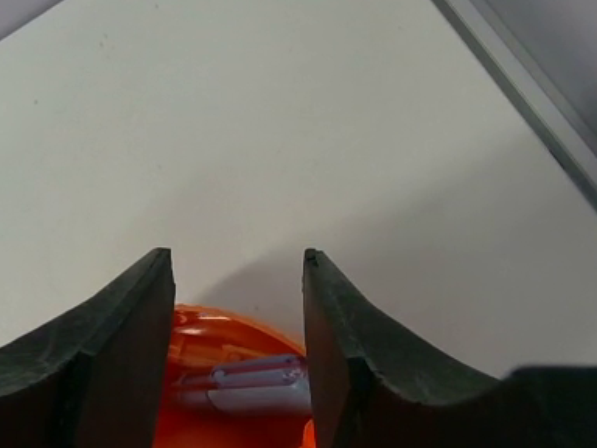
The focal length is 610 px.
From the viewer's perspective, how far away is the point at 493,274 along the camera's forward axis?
0.921ft

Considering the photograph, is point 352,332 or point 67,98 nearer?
point 352,332

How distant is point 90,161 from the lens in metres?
0.317

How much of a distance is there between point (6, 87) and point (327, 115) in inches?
7.21

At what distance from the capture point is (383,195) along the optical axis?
29.4 centimetres

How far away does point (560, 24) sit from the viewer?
0.965ft

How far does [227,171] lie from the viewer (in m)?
0.306

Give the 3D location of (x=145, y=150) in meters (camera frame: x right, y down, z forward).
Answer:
(-0.080, -0.039, 0.314)

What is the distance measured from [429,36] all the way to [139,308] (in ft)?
0.806

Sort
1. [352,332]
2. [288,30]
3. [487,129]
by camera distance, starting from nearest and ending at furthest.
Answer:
[352,332]
[487,129]
[288,30]

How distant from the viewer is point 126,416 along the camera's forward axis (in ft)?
0.326

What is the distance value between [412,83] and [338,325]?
0.229 metres

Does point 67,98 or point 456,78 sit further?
point 67,98

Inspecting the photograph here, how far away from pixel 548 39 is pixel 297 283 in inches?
6.93

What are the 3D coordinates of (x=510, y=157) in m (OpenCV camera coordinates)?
(0.099, -0.031, 0.290)

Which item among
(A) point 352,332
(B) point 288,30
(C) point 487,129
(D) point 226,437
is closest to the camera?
(A) point 352,332

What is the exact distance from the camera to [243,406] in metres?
0.211

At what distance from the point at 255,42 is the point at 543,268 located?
0.179 m

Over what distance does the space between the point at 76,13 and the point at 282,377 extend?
246mm

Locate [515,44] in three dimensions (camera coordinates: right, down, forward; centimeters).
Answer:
(11.7, -9.7, 33.2)

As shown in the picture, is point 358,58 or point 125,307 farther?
point 358,58

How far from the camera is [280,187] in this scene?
30.1cm

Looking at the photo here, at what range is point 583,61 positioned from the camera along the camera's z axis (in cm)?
29.5
